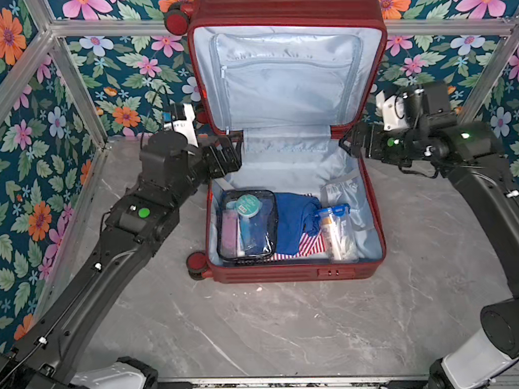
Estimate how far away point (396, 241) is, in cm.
98.7
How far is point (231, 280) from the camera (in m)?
0.891
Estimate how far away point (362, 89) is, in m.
0.930
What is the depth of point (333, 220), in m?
0.898
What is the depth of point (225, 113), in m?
1.009
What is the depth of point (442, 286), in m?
0.918
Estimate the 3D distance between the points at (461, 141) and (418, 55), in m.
0.613
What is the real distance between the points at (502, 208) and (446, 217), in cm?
60.9
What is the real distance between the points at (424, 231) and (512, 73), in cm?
48.6
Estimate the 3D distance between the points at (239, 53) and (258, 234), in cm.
43.9
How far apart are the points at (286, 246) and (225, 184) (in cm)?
24.9
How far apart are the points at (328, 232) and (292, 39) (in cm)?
45.8
